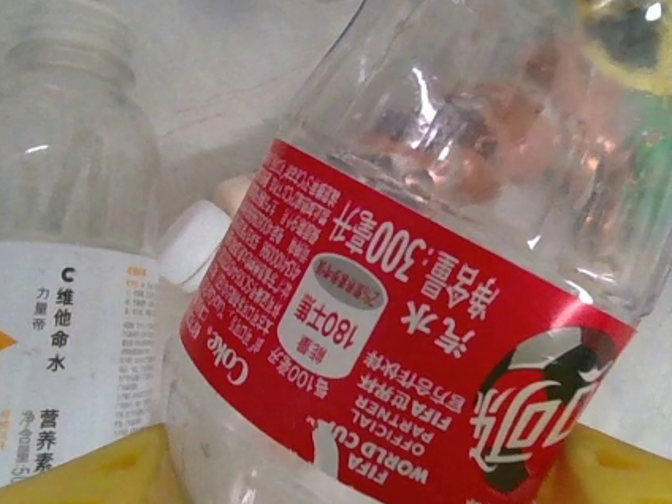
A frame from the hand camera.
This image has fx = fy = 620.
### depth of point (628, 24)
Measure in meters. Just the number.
0.065

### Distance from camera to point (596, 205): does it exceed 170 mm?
no

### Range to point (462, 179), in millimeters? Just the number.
69

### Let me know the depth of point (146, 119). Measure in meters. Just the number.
0.255

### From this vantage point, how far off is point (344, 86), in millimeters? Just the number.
74

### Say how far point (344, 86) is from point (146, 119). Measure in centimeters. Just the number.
20.0

